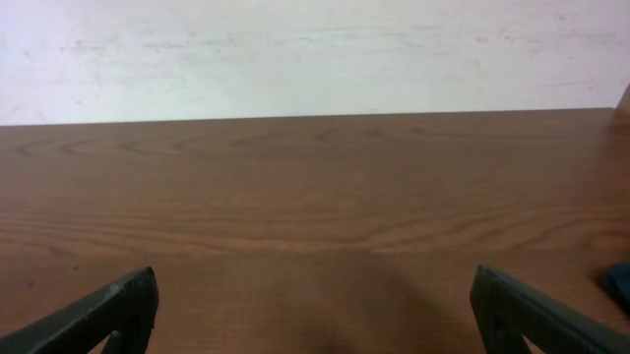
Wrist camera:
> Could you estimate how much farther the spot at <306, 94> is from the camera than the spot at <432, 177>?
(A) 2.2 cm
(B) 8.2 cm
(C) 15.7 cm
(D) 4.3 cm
(C) 15.7 cm
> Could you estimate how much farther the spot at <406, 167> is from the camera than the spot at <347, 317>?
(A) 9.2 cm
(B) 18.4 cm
(B) 18.4 cm
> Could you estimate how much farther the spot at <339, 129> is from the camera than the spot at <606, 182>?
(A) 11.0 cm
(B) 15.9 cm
(B) 15.9 cm
